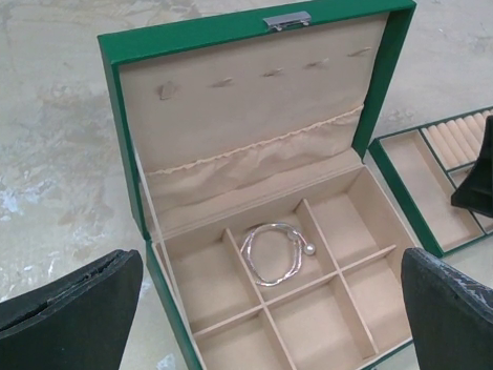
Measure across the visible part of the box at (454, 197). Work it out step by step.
True span ~ 16.2 cm
Edge pixels: (434, 122), (468, 245)
Span in the image = sqrt((468 - 434)**2 + (245 - 122)**2) = 128 px
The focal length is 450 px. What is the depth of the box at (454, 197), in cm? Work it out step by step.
Depth = focal length * true span / span in the image = 450 * 16.2 / 128 = 57.0 cm
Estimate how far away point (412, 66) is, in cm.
64.1
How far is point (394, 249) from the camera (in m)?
0.46
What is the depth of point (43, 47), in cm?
49.5
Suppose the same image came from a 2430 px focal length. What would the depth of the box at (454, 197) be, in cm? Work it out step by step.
Depth = focal length * true span / span in the image = 2430 * 16.2 / 128 = 307.5 cm
